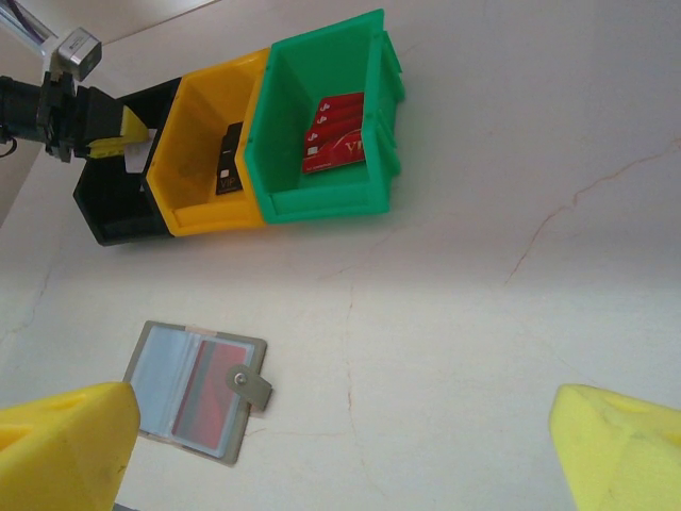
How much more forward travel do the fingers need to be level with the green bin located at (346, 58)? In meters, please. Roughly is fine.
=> Around 0.38 meters to go.
